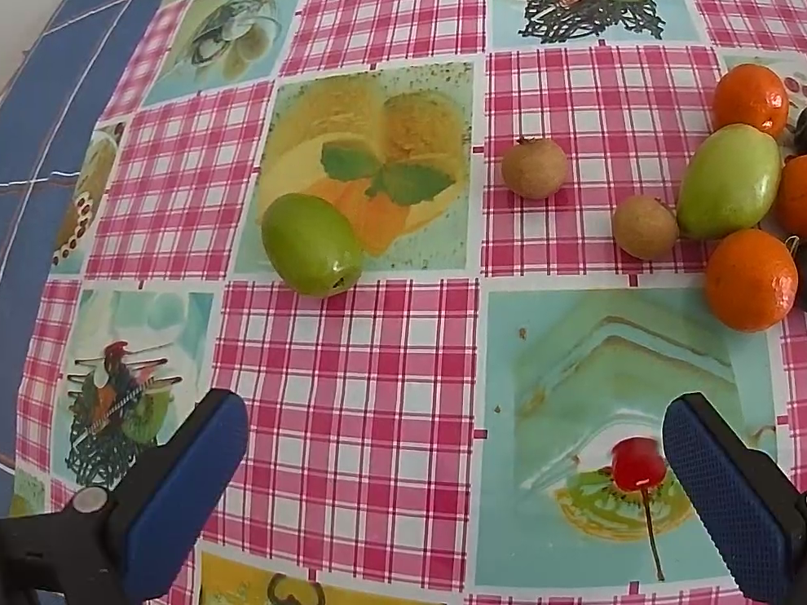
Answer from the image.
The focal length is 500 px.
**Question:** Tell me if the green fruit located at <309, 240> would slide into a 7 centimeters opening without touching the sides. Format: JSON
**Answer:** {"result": true}

